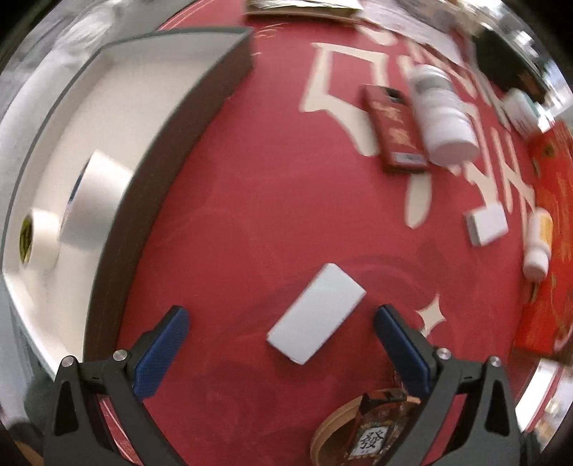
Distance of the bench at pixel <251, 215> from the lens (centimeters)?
Approx. 11.8cm
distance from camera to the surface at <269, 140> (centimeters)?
Approx. 12.3cm
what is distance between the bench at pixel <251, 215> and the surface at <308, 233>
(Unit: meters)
Approx. 0.032m
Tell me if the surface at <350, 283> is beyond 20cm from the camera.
No
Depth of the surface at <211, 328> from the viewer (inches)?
Approx. 4.4in
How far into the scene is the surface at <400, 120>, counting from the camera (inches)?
Approx. 4.5in
